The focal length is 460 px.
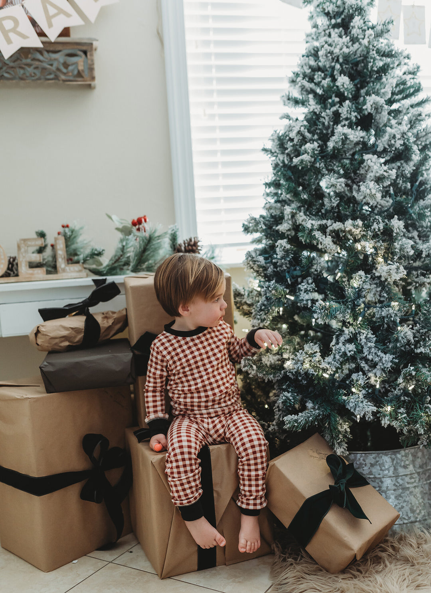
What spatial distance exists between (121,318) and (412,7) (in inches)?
57.1

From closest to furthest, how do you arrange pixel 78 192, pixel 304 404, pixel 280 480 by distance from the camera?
pixel 280 480
pixel 304 404
pixel 78 192

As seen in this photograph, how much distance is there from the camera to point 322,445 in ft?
3.94

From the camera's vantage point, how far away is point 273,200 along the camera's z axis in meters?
1.38

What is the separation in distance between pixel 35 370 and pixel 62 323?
0.57 m

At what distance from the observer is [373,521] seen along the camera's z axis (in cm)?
104

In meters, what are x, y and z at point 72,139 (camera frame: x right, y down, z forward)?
(-0.52, -0.57, 1.70)

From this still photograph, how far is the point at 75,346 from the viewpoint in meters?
1.28

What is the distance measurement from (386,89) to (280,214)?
42 cm

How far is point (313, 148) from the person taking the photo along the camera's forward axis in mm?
1218

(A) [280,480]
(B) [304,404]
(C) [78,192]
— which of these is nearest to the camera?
(A) [280,480]

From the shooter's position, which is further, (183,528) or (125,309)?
(125,309)

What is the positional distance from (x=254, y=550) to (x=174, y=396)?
424mm

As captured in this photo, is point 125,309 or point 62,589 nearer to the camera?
point 62,589

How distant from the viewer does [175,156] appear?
176 centimetres

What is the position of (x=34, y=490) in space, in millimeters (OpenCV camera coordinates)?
(-461, 495, 1183)

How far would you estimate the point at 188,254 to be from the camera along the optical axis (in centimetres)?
123

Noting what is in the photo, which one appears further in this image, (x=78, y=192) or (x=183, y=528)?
(x=78, y=192)

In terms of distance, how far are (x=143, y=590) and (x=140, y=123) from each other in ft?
4.91

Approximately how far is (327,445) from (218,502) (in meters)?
0.32

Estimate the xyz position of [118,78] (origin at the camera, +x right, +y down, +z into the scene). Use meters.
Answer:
(-0.36, -0.80, 1.71)

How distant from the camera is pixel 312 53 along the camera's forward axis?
127 cm

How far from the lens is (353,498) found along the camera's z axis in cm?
104
